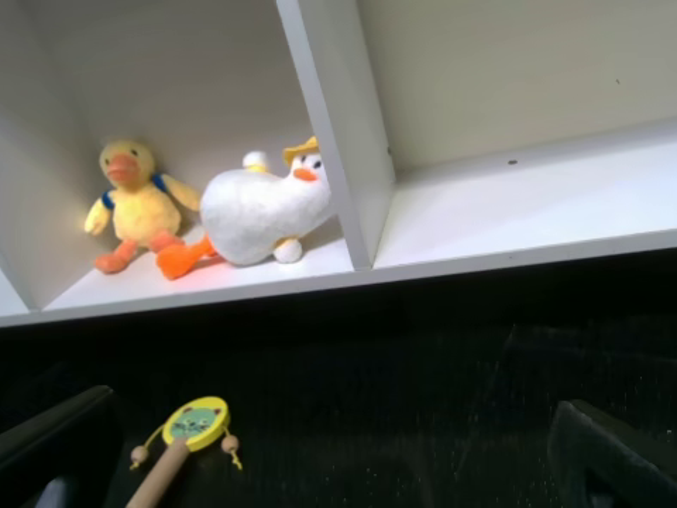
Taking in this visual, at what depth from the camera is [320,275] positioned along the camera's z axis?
0.30 metres

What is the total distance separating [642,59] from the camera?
328 mm

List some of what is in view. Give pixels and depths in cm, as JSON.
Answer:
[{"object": "wooden stick", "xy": [184, 438], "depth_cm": 32.1}, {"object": "white plush duck", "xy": [257, 212], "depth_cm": 31.0}, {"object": "yellow plush duck", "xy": [136, 202], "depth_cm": 39.7}, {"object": "white shelf", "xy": [570, 168], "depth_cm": 32.2}]

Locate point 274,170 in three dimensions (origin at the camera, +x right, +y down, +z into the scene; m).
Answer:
(-0.052, -0.068, 0.374)

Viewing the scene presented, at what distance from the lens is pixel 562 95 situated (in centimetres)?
34.9

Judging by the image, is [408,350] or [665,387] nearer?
[665,387]

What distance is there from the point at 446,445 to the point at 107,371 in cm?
32.2

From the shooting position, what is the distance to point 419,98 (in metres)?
0.37

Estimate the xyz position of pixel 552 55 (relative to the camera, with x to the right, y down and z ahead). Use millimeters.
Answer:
(158, -146, 337)

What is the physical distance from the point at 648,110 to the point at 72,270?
482mm

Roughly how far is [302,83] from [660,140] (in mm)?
256

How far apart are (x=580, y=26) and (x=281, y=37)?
21.8 centimetres

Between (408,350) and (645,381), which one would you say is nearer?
(645,381)

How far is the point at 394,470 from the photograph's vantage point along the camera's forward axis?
25.5 cm

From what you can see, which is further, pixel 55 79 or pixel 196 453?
pixel 55 79

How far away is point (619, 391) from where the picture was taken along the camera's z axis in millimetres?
252

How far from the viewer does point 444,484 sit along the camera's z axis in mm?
239

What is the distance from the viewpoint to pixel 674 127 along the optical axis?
32.8 cm
